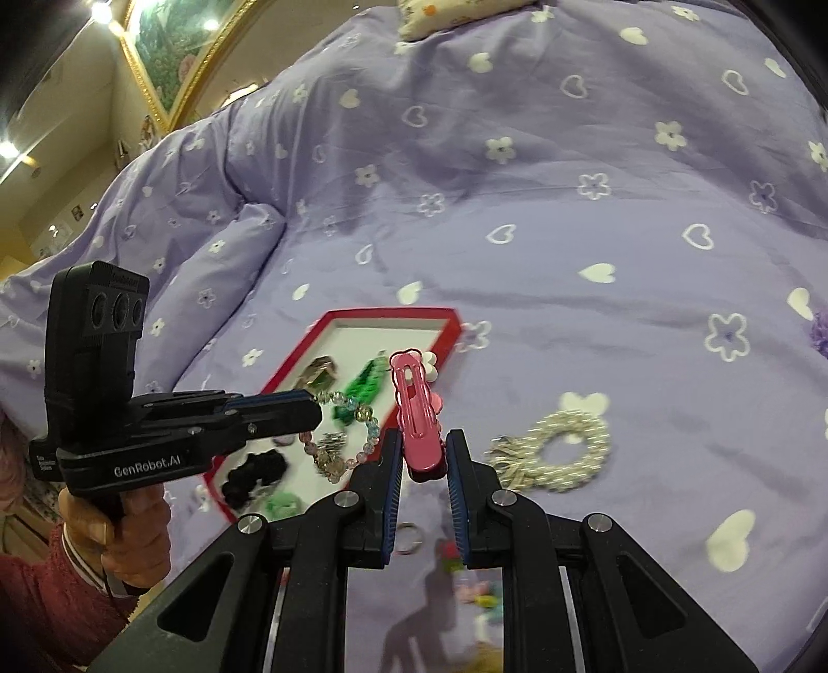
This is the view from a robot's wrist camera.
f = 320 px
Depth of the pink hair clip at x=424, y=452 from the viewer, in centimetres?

The pink hair clip at x=424, y=452 sits about 11.3 centimetres away.

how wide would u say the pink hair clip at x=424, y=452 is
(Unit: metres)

That'd be about 0.016 metres.

